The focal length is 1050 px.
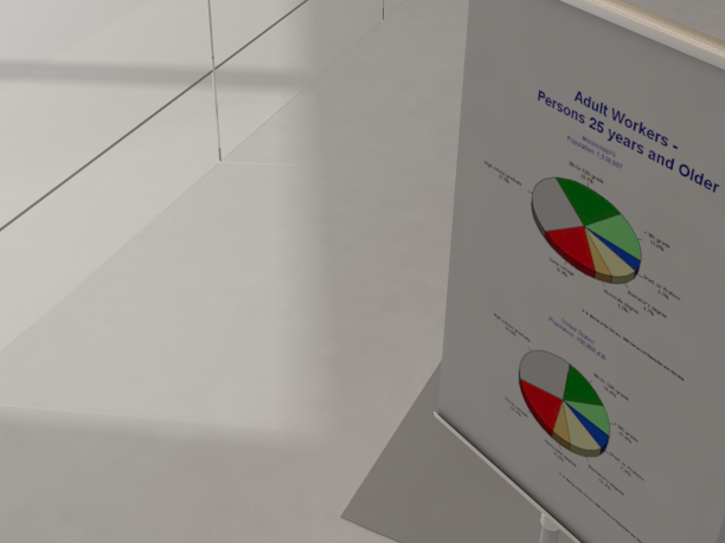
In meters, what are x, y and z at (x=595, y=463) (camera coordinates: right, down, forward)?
(0.42, 0.34, 1.97)

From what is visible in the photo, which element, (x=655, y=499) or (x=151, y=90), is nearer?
(x=655, y=499)

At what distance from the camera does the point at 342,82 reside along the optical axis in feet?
19.1

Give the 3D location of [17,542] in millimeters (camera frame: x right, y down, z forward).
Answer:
(-1093, 860, 3303)

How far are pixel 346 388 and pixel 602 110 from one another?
7.89 ft

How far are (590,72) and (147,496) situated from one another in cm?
238

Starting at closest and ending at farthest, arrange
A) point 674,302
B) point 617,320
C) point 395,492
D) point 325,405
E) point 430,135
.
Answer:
point 674,302 < point 617,320 < point 395,492 < point 325,405 < point 430,135

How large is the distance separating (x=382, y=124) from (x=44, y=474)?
2.67 m

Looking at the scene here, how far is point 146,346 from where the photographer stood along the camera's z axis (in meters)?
4.05

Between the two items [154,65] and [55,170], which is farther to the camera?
[154,65]

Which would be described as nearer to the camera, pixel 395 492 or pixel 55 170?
pixel 395 492

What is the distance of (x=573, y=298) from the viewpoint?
72.4 inches

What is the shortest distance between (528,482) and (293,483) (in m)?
1.50

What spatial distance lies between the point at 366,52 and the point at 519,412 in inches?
170

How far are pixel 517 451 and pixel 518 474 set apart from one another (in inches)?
2.4

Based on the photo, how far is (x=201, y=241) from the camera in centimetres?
460

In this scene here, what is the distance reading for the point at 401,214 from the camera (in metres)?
4.79

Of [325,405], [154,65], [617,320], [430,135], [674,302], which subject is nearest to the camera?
[674,302]

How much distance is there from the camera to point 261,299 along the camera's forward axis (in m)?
4.28

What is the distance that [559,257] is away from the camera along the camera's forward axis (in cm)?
183

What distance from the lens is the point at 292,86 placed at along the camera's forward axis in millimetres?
5599

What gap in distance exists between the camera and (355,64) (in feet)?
19.6

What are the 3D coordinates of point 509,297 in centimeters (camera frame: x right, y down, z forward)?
(27, 5, 198)
